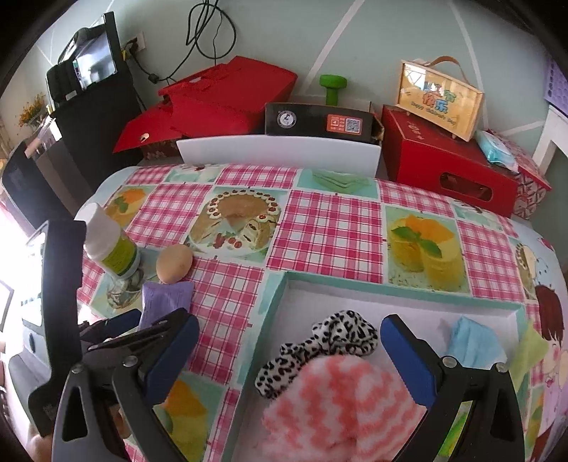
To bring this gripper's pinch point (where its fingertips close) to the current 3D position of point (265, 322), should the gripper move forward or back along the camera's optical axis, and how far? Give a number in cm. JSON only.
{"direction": "forward", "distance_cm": 3.8}

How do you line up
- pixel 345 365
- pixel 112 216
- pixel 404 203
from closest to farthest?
pixel 345 365 → pixel 404 203 → pixel 112 216

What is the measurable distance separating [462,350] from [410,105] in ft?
1.666

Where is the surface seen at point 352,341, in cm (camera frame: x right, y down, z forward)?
(4.7, 6.6, 14.5)

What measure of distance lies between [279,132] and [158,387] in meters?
0.370

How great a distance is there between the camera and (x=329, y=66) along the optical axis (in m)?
0.423

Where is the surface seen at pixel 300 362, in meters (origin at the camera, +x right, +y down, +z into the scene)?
(0.008, 0.072, 0.128)

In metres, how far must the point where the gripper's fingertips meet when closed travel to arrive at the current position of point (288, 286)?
0.075

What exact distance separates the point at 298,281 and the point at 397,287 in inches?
3.54

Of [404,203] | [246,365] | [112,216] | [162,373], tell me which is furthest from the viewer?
[112,216]

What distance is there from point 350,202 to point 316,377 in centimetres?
22.5

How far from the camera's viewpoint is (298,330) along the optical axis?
0.610 feet

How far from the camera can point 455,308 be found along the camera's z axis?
0.170 m

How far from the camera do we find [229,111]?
1.051 feet

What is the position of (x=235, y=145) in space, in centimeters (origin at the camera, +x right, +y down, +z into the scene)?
(-9.6, -19.5, 36.4)

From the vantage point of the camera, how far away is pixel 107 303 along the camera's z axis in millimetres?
212

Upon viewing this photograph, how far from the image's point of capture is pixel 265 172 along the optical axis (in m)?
0.320

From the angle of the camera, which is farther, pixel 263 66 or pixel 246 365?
pixel 263 66

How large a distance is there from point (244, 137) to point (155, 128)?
29.9 cm

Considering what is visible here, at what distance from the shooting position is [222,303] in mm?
209

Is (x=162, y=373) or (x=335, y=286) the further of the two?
(x=335, y=286)

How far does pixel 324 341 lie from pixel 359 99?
61.2 cm

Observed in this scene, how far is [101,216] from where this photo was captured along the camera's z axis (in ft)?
0.575

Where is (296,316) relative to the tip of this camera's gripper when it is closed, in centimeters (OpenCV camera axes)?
(0.7, 2.3, 6.4)

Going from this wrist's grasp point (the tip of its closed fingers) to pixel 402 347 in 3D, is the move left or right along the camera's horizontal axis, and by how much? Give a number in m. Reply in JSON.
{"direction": "right", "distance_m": 0.049}

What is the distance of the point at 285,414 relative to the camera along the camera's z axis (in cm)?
10.1

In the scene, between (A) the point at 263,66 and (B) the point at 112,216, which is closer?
(B) the point at 112,216
